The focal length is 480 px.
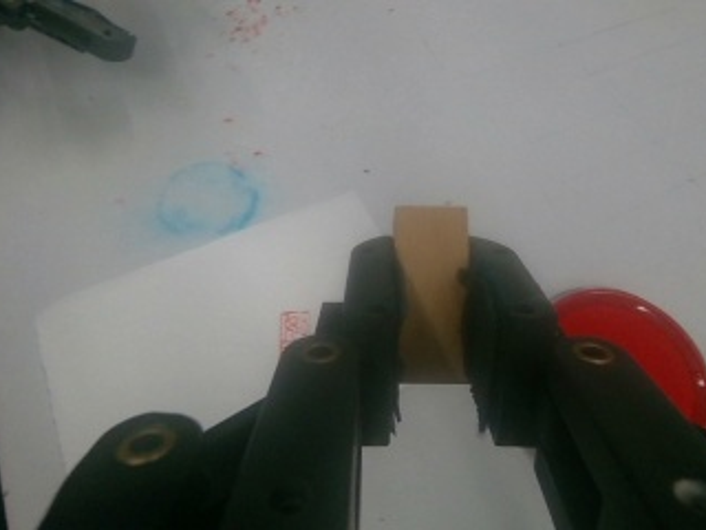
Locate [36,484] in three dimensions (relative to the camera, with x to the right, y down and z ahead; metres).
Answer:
(-0.114, 0.080, 0.182)

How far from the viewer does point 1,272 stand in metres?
0.224

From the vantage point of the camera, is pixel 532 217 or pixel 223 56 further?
pixel 223 56

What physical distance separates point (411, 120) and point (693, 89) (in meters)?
0.181

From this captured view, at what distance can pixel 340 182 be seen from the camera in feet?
0.804

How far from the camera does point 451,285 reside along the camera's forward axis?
0.095 meters

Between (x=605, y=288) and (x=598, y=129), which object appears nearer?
(x=605, y=288)

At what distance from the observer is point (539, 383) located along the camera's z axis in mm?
74

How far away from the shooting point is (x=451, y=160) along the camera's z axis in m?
0.252

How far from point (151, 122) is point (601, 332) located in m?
0.247

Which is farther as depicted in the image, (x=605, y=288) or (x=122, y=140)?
(x=122, y=140)

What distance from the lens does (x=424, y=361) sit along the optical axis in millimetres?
95

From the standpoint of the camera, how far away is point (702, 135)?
26.1 centimetres

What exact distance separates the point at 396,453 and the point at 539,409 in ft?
0.398

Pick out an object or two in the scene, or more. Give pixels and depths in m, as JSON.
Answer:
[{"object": "small wooden stamp", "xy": [431, 288], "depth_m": 0.096}]

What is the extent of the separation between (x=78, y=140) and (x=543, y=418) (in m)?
0.269

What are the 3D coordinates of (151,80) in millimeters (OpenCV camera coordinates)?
(-114, -105, 280)

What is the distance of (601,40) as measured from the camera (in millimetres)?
300
